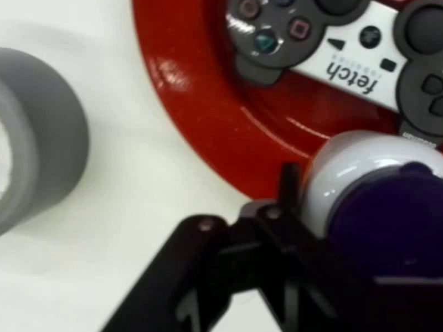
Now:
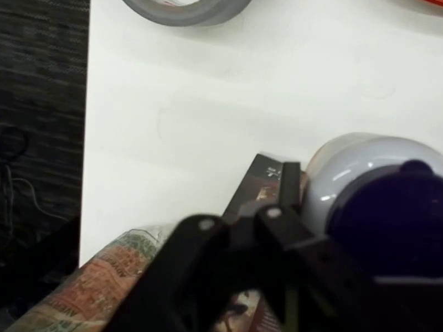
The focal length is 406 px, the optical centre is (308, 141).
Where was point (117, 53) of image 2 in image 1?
out of view
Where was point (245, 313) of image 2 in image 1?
out of view
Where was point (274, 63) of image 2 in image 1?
[108, 259]
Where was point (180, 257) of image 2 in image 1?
on the gripper
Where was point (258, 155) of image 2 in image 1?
out of view
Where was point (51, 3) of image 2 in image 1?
out of view
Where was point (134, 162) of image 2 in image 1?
out of view
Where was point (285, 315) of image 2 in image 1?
on the gripper
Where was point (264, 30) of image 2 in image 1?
[94, 221]
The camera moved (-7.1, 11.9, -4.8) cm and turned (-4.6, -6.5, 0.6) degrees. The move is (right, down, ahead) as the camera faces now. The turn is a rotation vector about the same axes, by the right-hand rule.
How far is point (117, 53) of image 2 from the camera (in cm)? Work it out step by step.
Match in image 1: out of view, so can't triangulate
Depth by eye ≈ 34.4 cm
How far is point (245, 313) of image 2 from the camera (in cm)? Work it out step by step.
Match in image 1: out of view, so can't triangulate
Depth by eye ≈ 23.7 cm
